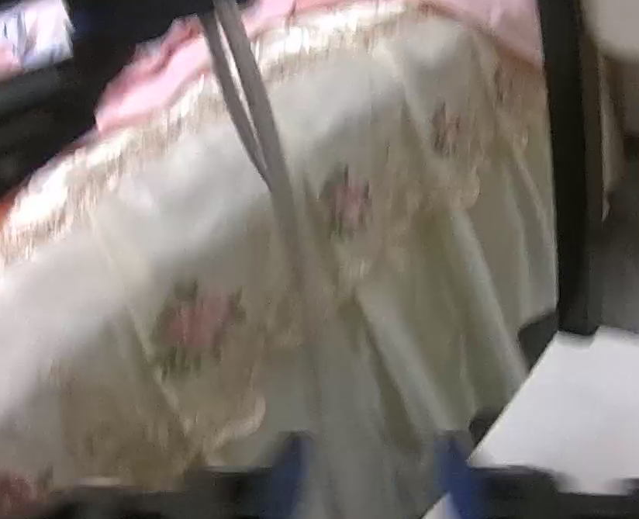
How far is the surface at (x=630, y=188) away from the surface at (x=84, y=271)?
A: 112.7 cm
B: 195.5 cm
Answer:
A
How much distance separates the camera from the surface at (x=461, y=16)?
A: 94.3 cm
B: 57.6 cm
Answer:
B
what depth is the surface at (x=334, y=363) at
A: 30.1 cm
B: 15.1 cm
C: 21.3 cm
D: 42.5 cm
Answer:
D
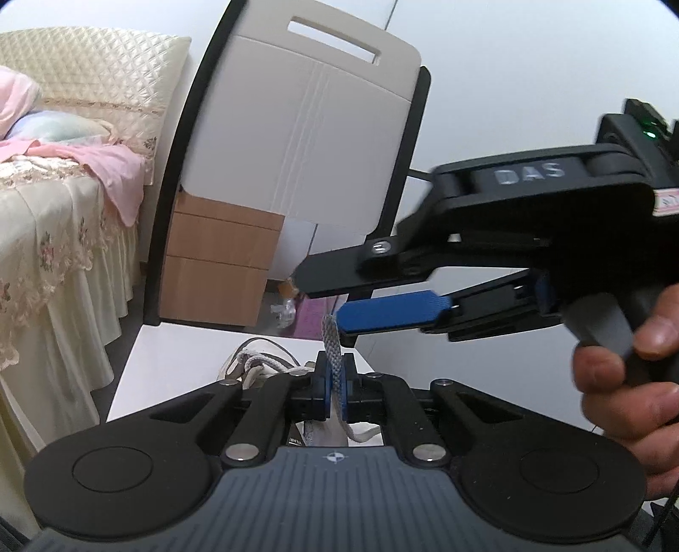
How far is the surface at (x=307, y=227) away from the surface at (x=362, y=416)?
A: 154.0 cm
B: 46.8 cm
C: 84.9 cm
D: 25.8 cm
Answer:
A
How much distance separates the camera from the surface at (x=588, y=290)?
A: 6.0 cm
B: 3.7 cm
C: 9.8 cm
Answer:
C
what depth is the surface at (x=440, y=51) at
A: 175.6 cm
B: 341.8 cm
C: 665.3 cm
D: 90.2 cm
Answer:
D
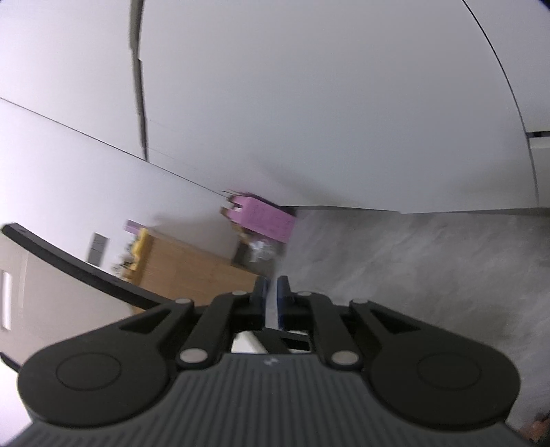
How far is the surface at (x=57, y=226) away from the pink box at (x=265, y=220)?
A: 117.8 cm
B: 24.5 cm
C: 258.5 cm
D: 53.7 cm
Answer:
A
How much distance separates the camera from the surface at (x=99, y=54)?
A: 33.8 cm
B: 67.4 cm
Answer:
A
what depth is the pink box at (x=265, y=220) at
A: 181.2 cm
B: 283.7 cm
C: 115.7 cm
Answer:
C
